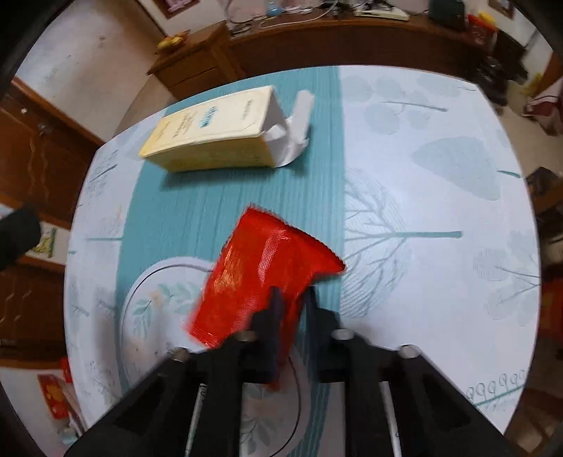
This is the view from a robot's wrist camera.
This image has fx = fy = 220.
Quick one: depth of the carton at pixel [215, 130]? 6.4 inches.
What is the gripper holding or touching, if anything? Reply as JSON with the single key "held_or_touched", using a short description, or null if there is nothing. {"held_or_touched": "red cloth"}
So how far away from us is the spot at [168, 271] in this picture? 8.1 inches.
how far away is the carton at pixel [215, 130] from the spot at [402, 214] 6.9 inches.
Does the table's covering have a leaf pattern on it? Yes, the table's covering is decorated with leaf designs.
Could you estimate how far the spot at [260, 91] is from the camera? 6.3 inches.
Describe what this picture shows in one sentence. A dark gripper reaches toward a piece of red cloth above a table with a leaf-patterned covering, where a yellowish carton lies on its side, with wooden furniture in the background.
